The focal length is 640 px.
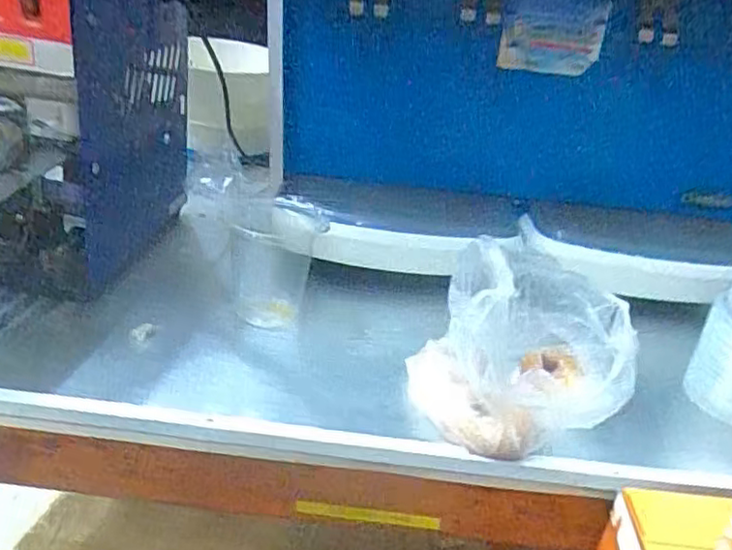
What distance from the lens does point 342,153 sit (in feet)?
2.234

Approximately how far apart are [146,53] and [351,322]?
1.225 ft

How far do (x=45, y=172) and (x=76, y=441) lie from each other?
0.736 feet

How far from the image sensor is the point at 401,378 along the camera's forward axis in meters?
0.533

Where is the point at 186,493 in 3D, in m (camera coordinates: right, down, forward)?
(-0.136, 0.166, 0.487)

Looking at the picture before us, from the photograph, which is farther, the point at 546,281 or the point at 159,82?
the point at 159,82

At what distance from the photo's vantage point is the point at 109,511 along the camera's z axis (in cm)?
75.5

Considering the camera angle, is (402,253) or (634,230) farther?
(634,230)

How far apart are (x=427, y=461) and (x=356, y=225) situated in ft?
0.818

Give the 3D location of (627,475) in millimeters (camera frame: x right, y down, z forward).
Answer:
(185, 142, 452)

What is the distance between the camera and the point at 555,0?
56.6 centimetres

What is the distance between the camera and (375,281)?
0.651m

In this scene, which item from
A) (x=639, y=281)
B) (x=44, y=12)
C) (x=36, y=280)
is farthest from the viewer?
(x=639, y=281)

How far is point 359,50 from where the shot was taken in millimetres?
400

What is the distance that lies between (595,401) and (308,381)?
0.714 feet

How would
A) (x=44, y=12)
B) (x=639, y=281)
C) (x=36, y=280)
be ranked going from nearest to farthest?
(x=44, y=12) → (x=36, y=280) → (x=639, y=281)

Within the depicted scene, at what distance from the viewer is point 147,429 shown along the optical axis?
0.457 meters

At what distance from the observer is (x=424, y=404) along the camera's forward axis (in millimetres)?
500

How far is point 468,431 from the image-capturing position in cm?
45.6

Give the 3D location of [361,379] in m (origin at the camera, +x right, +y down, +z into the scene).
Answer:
(-0.004, 0.086, 0.530)

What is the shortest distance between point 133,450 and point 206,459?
0.176 ft

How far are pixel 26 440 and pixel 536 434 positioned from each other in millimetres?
366

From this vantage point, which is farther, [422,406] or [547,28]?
[547,28]
